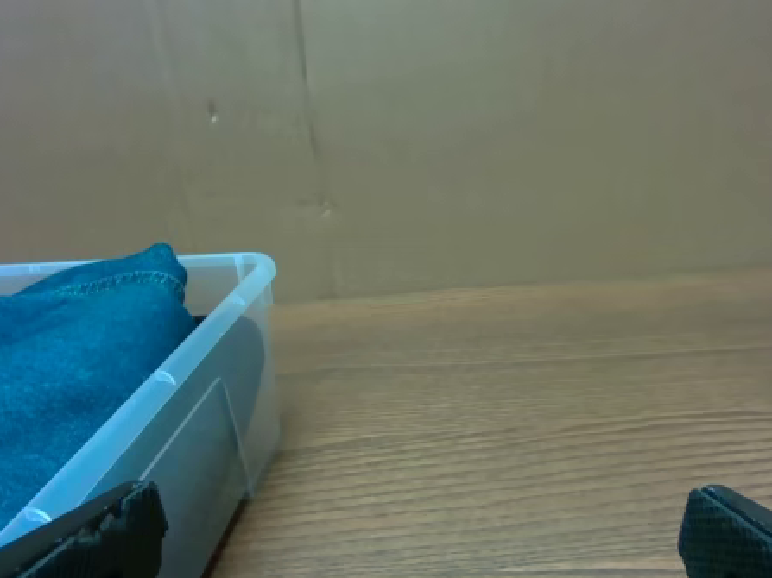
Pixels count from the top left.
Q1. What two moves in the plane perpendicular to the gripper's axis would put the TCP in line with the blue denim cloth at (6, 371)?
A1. Move 19.2 centimetres to the left and 6.2 centimetres down.

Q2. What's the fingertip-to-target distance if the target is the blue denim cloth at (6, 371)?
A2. 25.0 centimetres from the fingertips.

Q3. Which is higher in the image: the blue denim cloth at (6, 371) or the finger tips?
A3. In the image, the blue denim cloth at (6, 371) appears higher than the finger tips.

